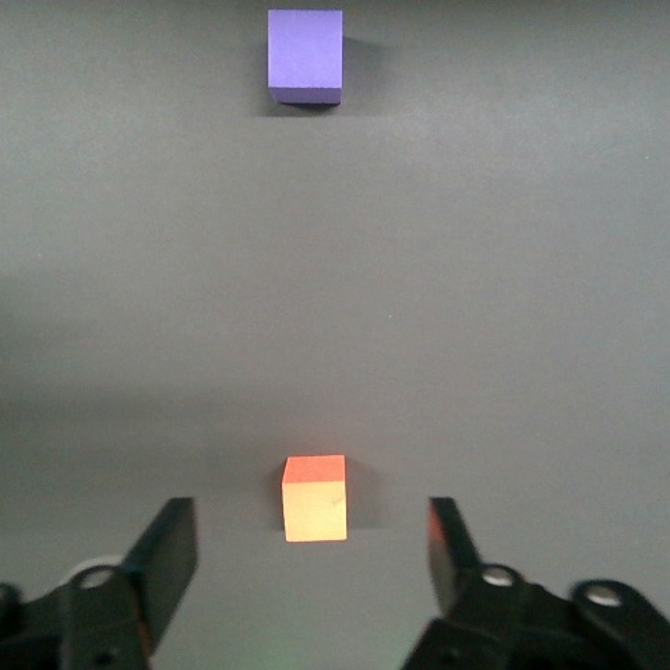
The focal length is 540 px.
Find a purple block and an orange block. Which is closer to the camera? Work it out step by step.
Purple block: at (304, 56), depth ≈ 44.0 cm
Orange block: at (314, 499), depth ≈ 52.1 cm
Comparison: 44.0 < 52.1
Closer: purple block
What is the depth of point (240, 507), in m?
0.58
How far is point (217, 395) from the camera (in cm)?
56.1
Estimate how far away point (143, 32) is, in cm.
49.7
